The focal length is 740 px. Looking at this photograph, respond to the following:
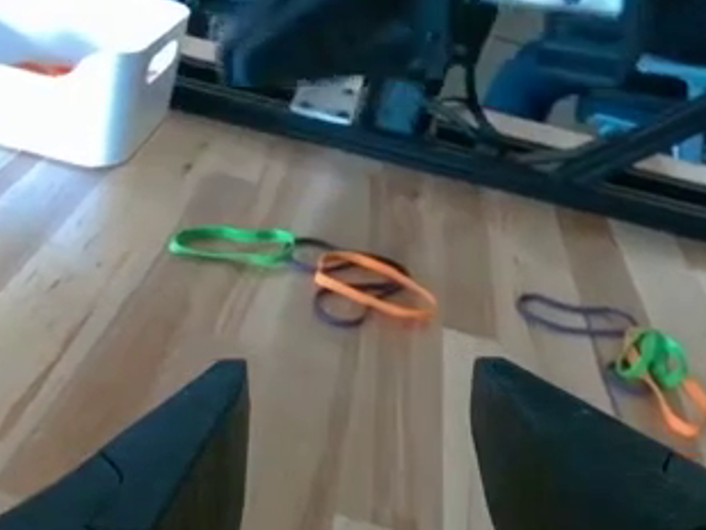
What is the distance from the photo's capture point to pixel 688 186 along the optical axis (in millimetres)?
629

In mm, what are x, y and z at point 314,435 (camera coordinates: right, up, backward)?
(-18, -74, -322)

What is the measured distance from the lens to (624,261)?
531 millimetres

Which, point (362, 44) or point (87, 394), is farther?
point (87, 394)

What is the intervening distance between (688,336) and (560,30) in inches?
11.30

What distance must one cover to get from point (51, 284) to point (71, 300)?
0.054ft

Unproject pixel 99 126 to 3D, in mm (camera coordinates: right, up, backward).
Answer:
(-158, 86, -450)

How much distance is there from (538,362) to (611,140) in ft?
0.801

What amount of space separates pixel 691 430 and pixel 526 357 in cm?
8.7

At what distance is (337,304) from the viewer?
1.337ft

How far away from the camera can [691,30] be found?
1698 millimetres

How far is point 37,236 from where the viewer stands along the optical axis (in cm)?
39.5

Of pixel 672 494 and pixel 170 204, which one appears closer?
pixel 672 494

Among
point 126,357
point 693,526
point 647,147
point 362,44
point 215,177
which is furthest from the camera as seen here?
point 647,147

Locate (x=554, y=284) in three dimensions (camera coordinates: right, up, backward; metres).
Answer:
(0.127, -0.012, -0.484)

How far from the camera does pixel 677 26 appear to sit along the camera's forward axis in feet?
5.587

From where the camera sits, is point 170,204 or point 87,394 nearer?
point 87,394

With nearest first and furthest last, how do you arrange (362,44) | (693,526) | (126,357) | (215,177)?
(693,526), (362,44), (126,357), (215,177)

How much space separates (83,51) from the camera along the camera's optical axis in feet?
1.822

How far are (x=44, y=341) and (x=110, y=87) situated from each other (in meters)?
0.178

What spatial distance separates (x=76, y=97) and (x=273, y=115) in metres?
0.175

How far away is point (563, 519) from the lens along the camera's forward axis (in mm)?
79

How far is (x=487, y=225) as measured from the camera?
53.1 cm
